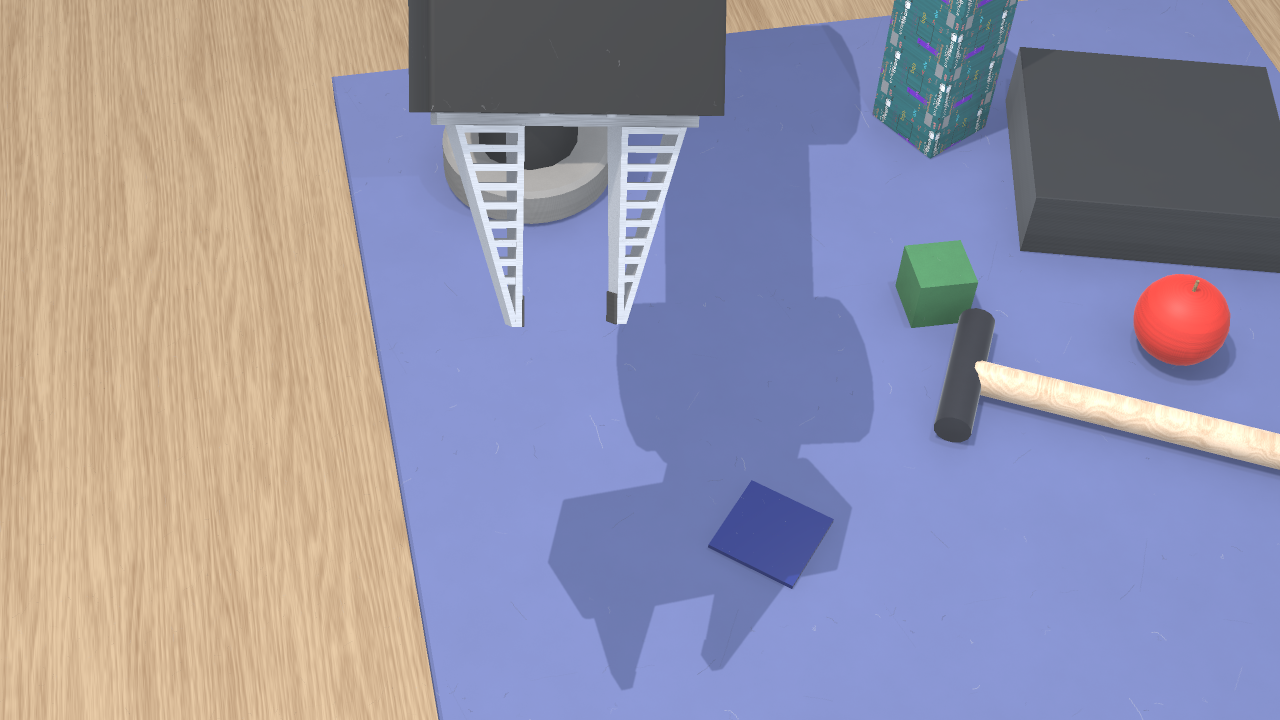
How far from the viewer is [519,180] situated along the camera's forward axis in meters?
0.829

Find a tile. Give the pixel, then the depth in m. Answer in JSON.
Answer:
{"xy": [771, 534], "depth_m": 1.156}

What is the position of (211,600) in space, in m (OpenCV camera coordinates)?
(-0.486, 0.273, 1.935)

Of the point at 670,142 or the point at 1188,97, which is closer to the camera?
the point at 670,142

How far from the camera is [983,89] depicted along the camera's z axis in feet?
4.589

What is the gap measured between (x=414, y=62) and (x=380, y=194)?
1.785 feet

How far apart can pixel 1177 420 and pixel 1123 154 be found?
24.2cm

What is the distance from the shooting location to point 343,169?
2.404 m

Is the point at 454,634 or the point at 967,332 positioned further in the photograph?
the point at 967,332

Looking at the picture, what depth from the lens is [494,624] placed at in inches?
43.49

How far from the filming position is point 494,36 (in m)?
0.800

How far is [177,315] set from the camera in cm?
221.2

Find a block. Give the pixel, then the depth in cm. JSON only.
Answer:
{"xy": [935, 283], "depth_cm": 126.0}

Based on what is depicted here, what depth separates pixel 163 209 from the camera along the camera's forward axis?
2.337 metres

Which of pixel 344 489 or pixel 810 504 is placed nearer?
pixel 810 504

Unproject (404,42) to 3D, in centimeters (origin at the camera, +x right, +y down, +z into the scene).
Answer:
(-35.8, -48.2, 259.2)

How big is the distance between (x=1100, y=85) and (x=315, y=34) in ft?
4.946

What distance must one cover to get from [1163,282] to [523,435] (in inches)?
18.97

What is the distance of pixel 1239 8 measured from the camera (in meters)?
2.739
